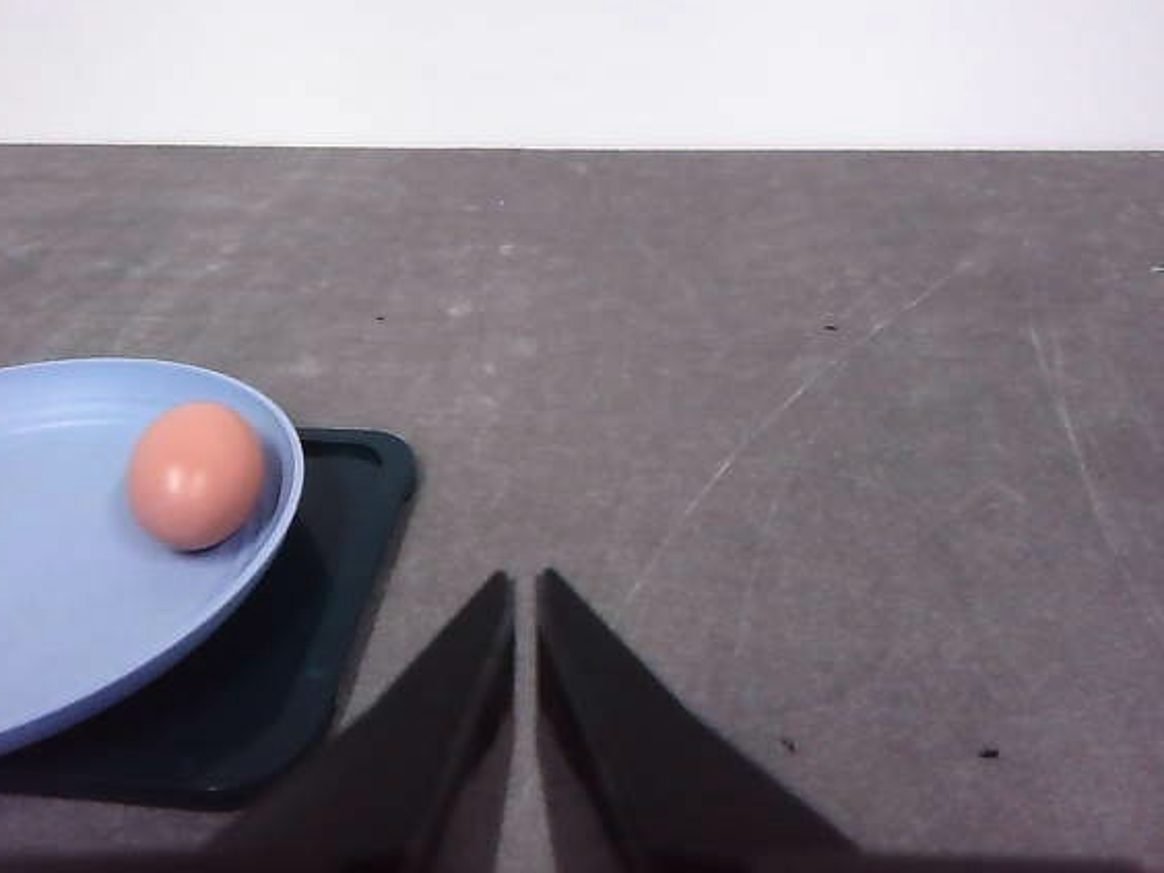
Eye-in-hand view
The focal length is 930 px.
In this shot, the vertical image direction of the black tray at (203, 737) with respect to the light-blue plate at (15, 603) is down.
In image terms, the vertical direction the light-blue plate at (15, 603) must move to reach the pinkish-brown egg is up.
Since the black tray at (203, 737) won't move, the light-blue plate at (15, 603) must go to the right in the image to meet it.
In the photo, the light-blue plate at (15, 603) appears, relative to the pinkish-brown egg, more to the left.
